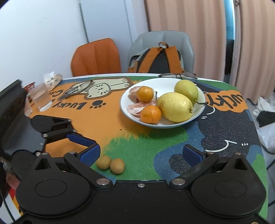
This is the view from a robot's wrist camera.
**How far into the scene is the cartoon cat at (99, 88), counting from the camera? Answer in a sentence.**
It's about 47.5 centimetres away.

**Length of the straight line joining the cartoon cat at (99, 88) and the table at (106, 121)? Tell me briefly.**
20.7 centimetres

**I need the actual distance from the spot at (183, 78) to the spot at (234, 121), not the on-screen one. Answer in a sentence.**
I get 23.7 centimetres.

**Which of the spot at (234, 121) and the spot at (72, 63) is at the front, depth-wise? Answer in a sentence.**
Pretty sure it's the spot at (234, 121).

